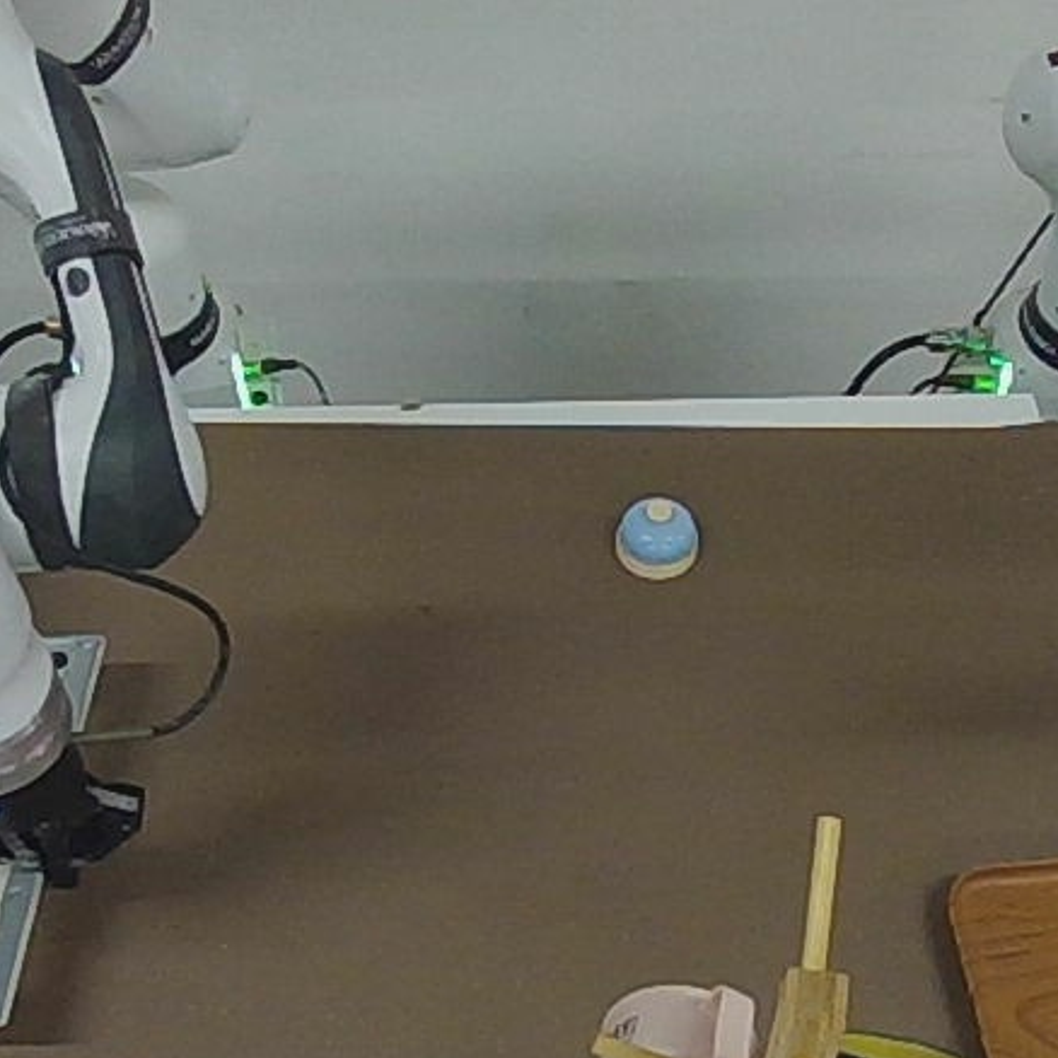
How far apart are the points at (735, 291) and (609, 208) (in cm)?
20.7
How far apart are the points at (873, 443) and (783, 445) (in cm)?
7.5
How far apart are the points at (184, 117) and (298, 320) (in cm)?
83.2
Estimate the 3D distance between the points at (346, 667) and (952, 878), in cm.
45.9
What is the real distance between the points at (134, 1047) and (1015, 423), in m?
0.846
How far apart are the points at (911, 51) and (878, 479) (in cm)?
70.9
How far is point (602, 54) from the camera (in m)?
1.631
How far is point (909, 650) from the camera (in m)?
1.113
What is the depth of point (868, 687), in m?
1.092
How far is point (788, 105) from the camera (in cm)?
169.5
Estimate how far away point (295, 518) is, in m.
1.180
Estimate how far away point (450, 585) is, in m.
1.142
